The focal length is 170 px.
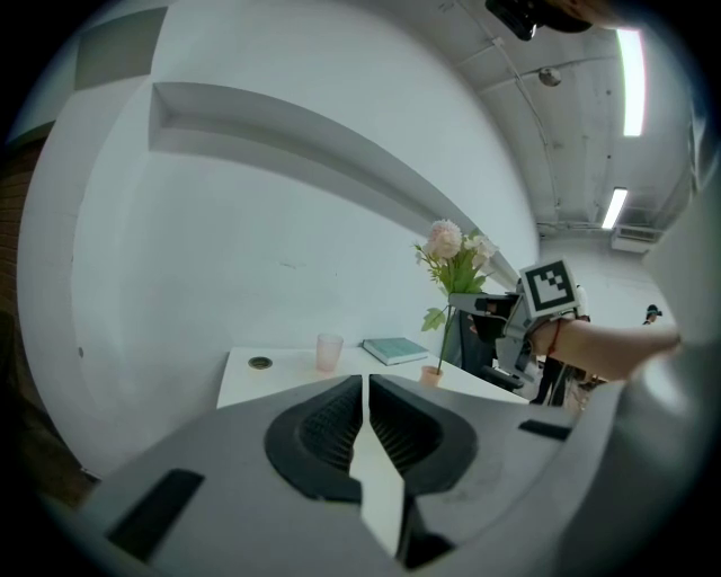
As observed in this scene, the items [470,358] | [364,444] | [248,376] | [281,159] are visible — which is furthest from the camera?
[470,358]

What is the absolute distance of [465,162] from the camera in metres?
0.767

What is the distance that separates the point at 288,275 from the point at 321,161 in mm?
439

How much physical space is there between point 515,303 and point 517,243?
2.125 metres

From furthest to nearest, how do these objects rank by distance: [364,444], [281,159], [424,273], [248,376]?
[424,273]
[281,159]
[248,376]
[364,444]

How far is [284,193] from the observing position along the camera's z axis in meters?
0.494

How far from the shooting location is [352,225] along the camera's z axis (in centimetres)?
63.7

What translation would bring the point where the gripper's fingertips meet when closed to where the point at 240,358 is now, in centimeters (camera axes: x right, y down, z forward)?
(-36.0, 15.2, 29.3)

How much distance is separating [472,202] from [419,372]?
943 millimetres

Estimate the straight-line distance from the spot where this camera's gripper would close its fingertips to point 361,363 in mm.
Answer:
505

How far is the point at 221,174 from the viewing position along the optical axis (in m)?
0.378

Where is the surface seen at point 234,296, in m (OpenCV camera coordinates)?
(-0.401, 0.029, 0.456)

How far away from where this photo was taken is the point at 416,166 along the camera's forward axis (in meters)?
0.562

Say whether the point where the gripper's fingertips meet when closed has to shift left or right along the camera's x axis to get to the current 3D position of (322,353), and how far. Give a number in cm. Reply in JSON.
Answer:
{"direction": "left", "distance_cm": 12.4}

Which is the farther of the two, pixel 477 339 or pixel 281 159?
pixel 477 339

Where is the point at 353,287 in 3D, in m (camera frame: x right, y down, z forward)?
(-0.041, 0.001, 0.669)

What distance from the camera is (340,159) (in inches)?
22.30

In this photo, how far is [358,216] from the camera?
648mm

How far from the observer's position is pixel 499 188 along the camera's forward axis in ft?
3.622

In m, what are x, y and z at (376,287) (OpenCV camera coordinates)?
(0.058, 0.002, 0.730)

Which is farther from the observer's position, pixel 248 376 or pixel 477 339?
pixel 477 339

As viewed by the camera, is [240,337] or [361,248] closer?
[240,337]

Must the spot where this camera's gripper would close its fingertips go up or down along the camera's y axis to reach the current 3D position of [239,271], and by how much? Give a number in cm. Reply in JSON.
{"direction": "up", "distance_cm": 10.5}

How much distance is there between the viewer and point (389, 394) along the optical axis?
0.086 metres

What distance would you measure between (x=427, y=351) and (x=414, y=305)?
0.248 meters

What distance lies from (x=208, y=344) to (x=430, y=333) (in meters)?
1.076

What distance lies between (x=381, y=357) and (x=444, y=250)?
48.0 centimetres
